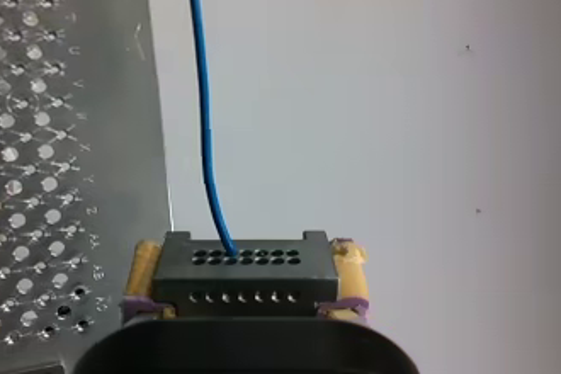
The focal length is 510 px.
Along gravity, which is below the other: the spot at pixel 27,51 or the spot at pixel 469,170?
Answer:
The spot at pixel 469,170
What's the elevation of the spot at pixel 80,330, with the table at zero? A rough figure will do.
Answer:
24 mm
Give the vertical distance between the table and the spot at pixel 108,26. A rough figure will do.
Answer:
20 mm
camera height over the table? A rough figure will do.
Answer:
357 mm
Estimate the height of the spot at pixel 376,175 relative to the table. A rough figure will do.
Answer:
0 mm
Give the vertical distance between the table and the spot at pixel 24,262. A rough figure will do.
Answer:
23 mm
